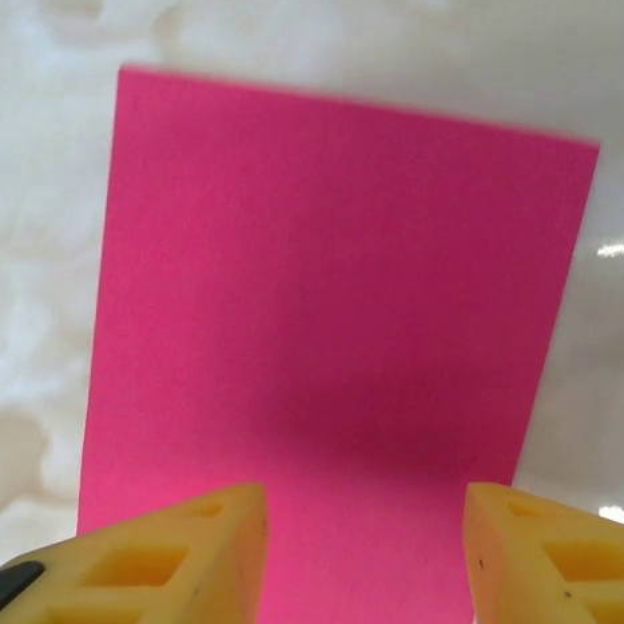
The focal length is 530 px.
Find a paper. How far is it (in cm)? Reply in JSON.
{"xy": [337, 318], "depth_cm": 10.5}
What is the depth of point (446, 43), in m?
0.093
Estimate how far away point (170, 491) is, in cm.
11.9
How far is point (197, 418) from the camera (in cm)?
11.4
